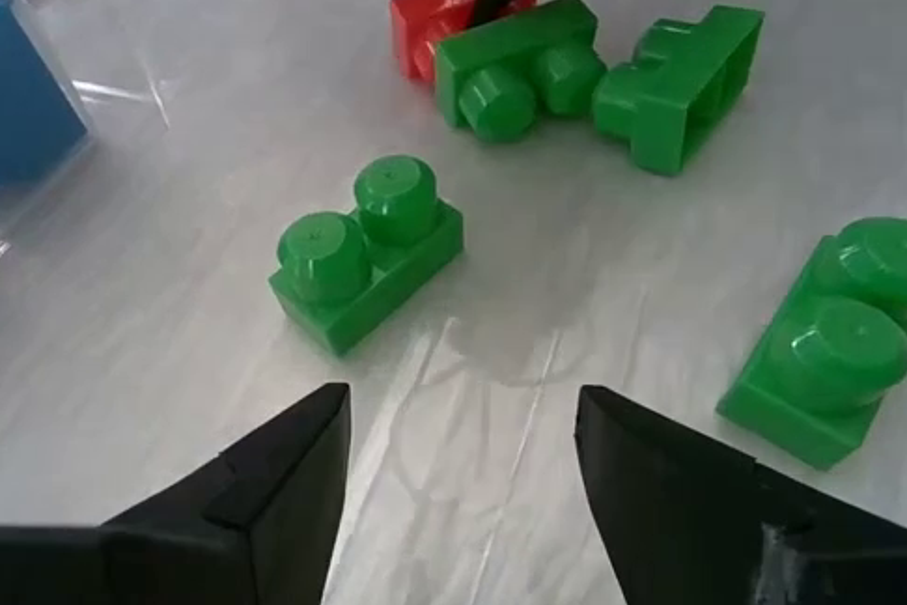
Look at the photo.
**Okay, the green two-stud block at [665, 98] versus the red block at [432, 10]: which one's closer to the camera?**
It looks like the green two-stud block is nearer.

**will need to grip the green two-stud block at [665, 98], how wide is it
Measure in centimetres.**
Best guess: 4.5 cm.

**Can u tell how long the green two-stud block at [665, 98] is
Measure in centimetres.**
Approximately 6.8 cm.

